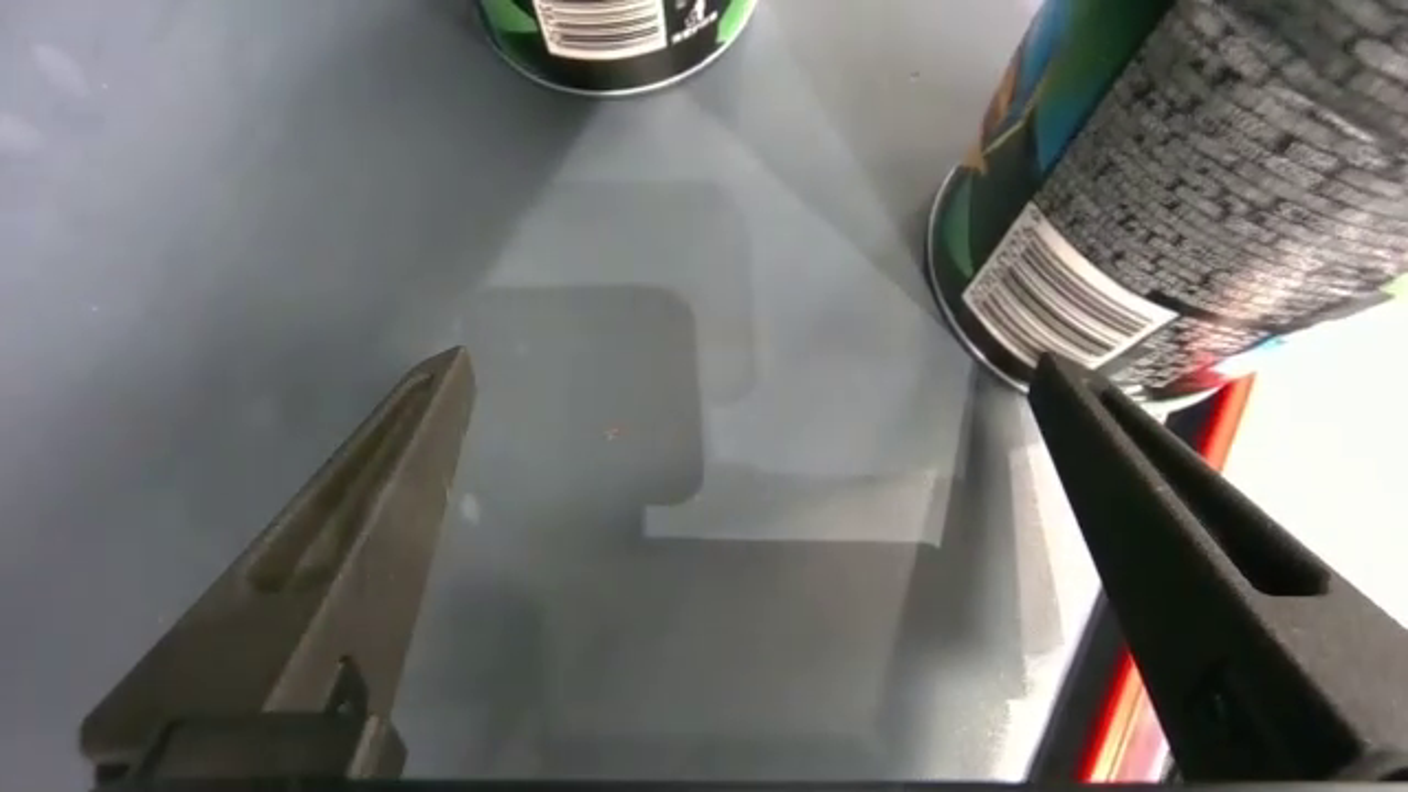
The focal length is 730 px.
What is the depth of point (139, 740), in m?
0.06
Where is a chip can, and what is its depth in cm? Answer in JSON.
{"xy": [599, 47], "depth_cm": 14.9}
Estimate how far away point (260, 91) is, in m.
0.18
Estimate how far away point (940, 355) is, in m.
0.14
